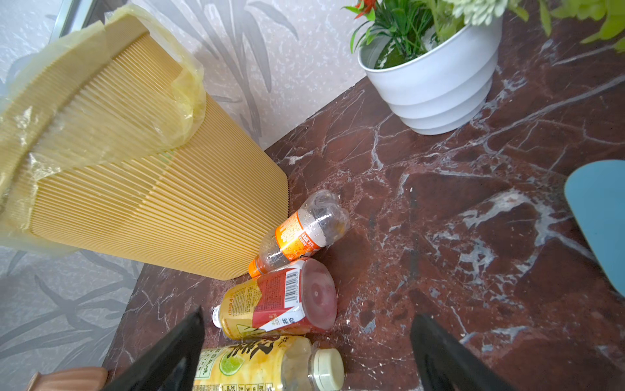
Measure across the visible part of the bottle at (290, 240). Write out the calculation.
Real size ~ 15.7 cm
Endpoints: (248, 271), (340, 206)
Size in the image = sqrt((340 - 248)**2 + (271 - 206)**2) = 113 px
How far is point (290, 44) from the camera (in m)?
0.421
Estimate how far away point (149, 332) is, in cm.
50.7
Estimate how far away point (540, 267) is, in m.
0.168
